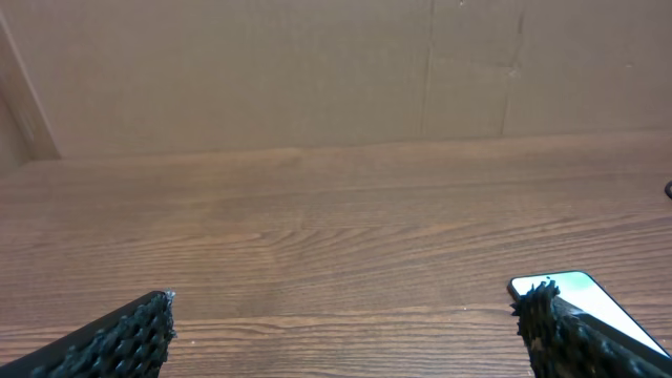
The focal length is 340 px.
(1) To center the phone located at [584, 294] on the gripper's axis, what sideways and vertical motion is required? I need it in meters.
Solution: Move the gripper 0.213 meters to the right and 0.136 meters down.
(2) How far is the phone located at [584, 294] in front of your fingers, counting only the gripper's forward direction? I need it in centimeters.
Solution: 15.1 centimeters forward.
